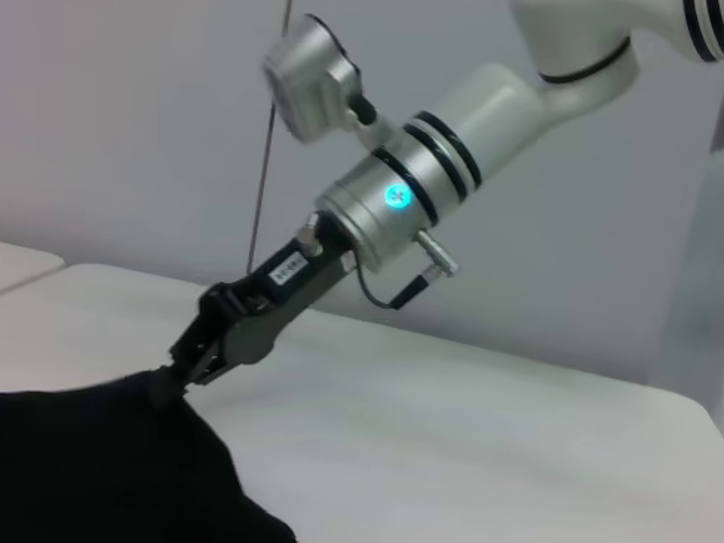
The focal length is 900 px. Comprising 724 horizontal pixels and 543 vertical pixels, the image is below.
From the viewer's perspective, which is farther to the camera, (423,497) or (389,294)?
(389,294)

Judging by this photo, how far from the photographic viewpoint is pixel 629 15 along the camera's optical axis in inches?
19.80

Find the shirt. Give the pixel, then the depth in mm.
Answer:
[28,503], 407 mm

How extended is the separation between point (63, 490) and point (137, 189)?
0.485m

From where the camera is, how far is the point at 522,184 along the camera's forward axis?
81.3 cm

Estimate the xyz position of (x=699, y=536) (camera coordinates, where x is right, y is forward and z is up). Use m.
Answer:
(0.193, 0.534, -0.152)

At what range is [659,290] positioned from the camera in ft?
2.685

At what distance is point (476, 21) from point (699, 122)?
208 millimetres

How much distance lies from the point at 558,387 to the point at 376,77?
314 mm

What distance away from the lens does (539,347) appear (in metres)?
0.839

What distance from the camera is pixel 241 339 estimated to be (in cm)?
49.7

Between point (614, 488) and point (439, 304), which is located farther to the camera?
point (439, 304)

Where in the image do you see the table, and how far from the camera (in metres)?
(487, 459), 0.585 metres

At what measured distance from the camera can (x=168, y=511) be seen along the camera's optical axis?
16.46 inches

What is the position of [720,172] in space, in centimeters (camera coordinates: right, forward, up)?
(70.9, 183.2, 19.6)

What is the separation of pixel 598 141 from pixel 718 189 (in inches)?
45.64

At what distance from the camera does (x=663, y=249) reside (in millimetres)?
811

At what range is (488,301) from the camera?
838 millimetres
